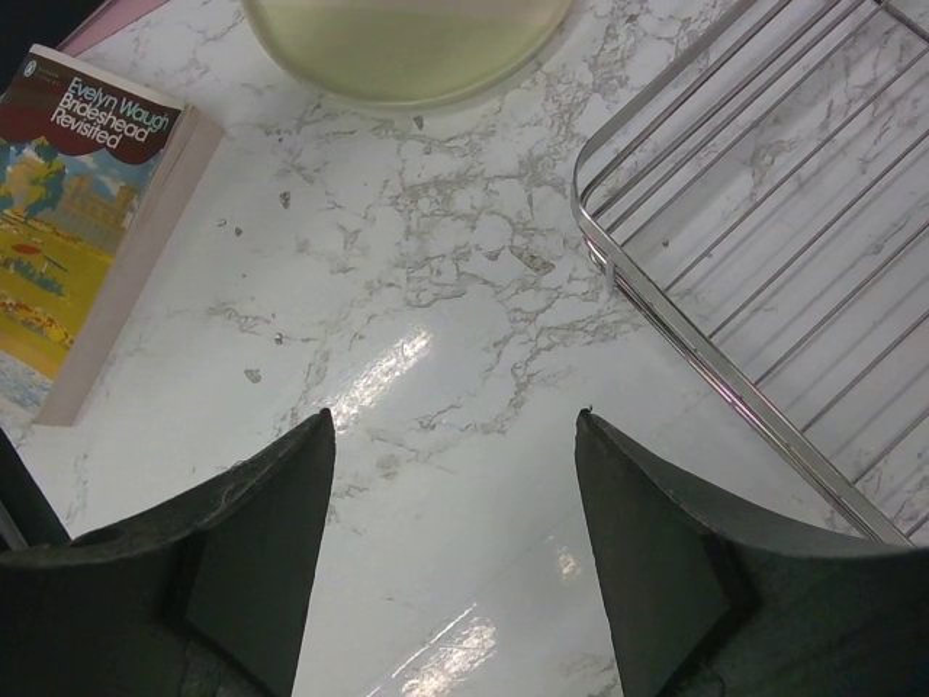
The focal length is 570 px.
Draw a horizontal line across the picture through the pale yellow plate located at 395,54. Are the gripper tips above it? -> no
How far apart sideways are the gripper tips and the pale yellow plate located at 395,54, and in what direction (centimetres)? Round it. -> 4 centimetres left
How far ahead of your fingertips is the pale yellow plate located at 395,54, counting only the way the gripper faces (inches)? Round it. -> 10 inches
